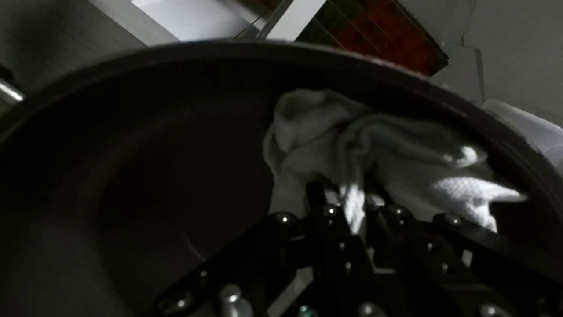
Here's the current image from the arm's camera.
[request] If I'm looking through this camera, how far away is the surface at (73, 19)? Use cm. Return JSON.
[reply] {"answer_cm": 15.2}
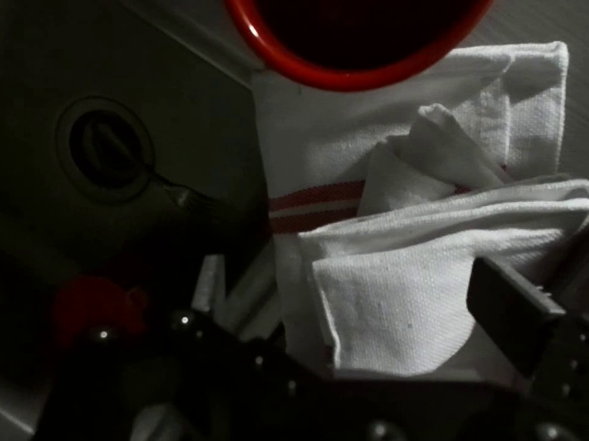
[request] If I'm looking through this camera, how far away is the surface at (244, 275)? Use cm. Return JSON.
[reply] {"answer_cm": 29.3}
